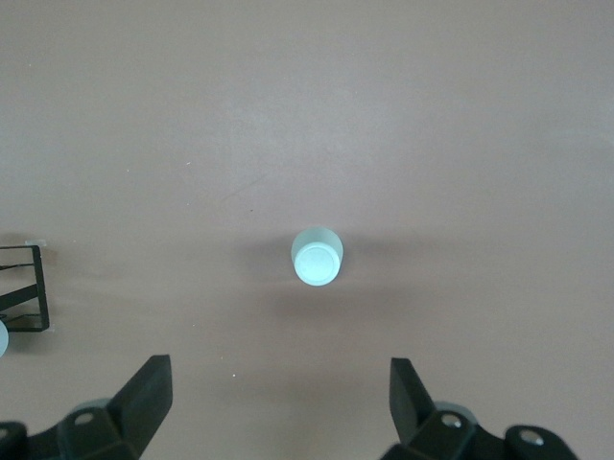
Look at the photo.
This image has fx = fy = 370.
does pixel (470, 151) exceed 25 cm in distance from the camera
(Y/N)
Y

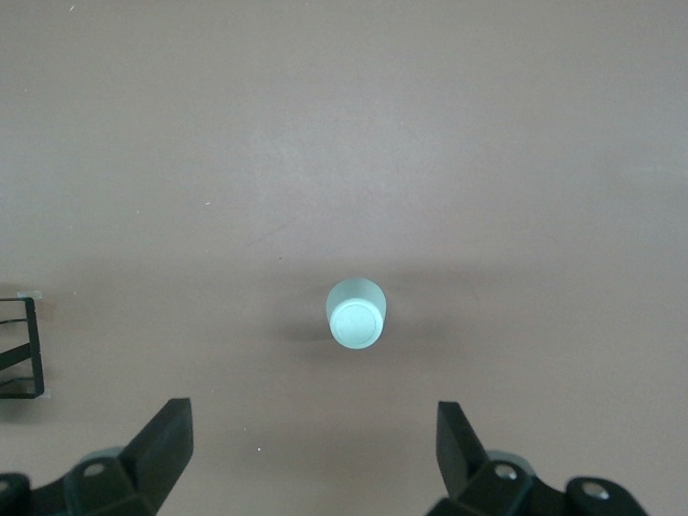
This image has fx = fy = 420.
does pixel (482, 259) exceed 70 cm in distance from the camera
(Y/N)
N

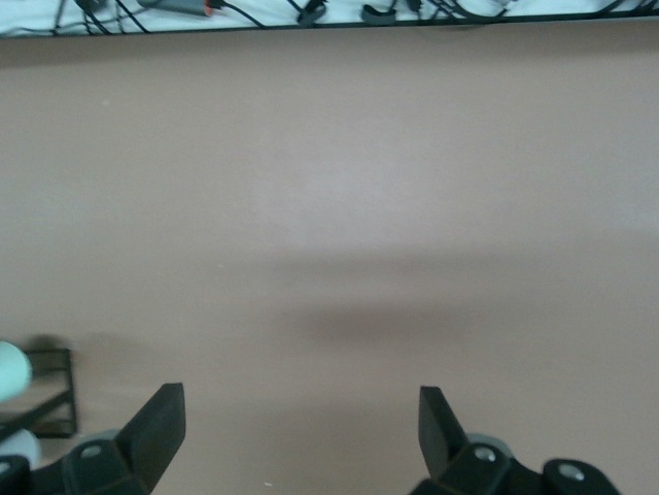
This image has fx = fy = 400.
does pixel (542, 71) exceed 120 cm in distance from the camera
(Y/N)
N

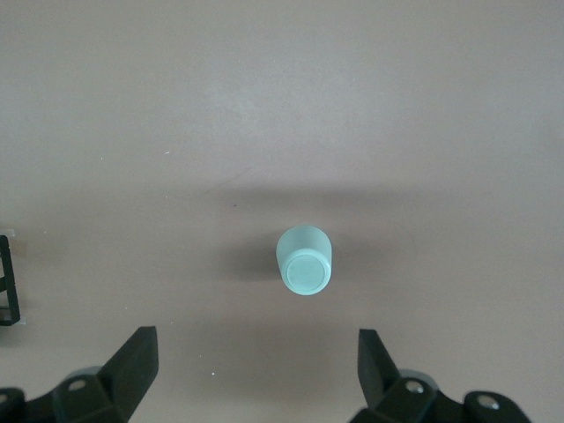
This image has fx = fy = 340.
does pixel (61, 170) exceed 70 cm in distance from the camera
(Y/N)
N

